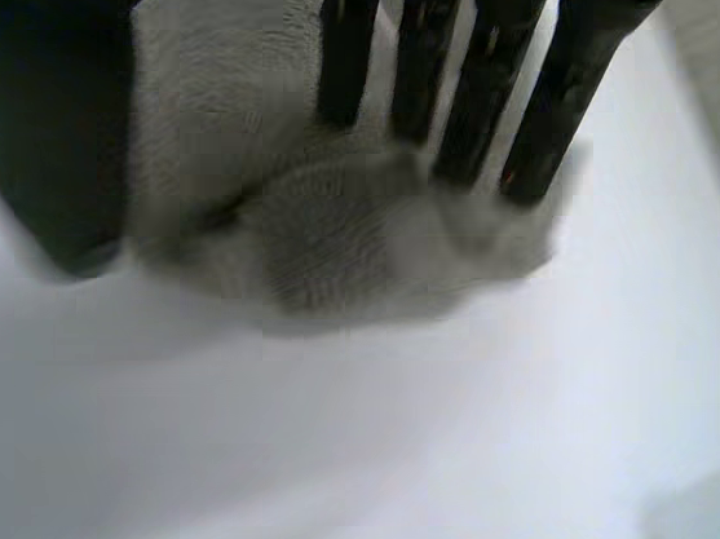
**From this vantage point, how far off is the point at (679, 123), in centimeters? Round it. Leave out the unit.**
55

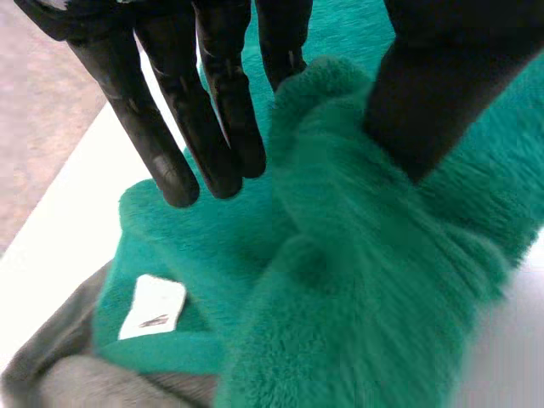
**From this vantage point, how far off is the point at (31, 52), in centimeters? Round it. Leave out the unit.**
50

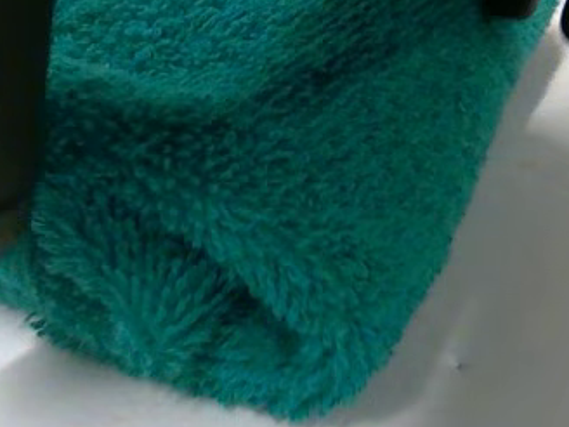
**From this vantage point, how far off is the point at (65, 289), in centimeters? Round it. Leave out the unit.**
11

